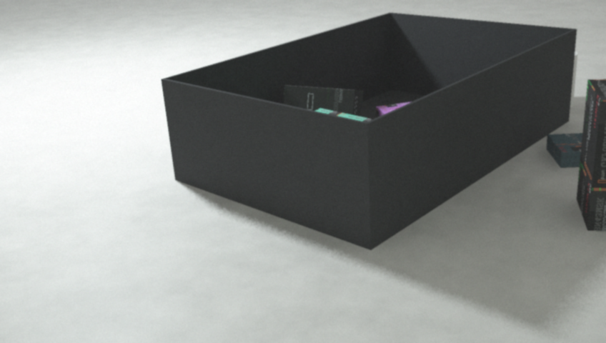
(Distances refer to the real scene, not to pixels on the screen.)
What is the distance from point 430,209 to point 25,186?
2.172 feet

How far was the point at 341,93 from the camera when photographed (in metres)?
1.190

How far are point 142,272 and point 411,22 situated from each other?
83.5 centimetres

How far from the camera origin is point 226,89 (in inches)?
46.89

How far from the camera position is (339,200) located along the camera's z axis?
2.985 ft

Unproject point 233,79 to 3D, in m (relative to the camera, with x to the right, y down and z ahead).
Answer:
(-0.118, -0.155, 1.197)

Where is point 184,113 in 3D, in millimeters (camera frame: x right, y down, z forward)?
(-180, -89, 1077)

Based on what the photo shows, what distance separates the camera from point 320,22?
2.332 meters

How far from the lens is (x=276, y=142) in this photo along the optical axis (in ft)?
3.137

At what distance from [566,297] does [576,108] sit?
2.243 feet

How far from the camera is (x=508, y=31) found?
1320 mm

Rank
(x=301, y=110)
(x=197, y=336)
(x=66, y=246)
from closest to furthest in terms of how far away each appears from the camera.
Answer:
(x=197, y=336), (x=301, y=110), (x=66, y=246)

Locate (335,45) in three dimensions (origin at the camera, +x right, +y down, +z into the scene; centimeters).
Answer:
(6.3, -24.5, 137.6)

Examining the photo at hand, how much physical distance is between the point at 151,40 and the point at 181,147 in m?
1.215

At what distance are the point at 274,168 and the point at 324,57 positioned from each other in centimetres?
44.7

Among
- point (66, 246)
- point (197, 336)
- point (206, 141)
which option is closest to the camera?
point (197, 336)

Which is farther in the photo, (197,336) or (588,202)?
(588,202)

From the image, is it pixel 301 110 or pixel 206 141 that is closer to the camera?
pixel 301 110

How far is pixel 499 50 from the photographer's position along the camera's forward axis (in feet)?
4.409

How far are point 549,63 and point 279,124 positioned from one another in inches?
20.44

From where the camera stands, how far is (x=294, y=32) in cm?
220.6

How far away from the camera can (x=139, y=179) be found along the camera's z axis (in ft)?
3.827

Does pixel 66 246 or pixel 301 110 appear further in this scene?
pixel 66 246
